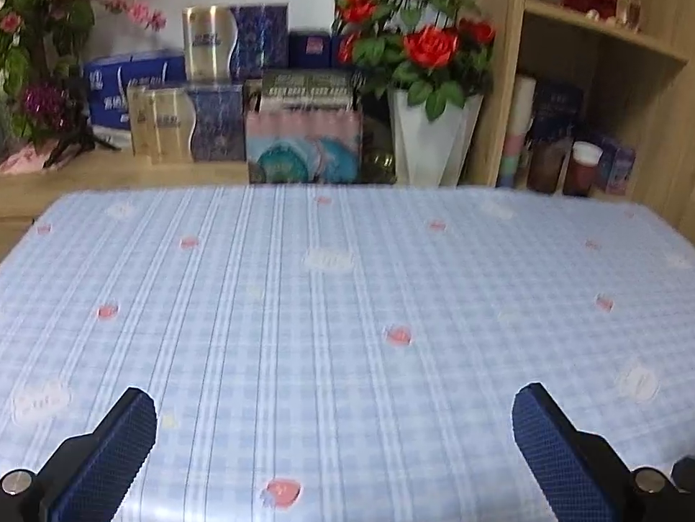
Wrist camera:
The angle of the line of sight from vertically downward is 56 degrees.
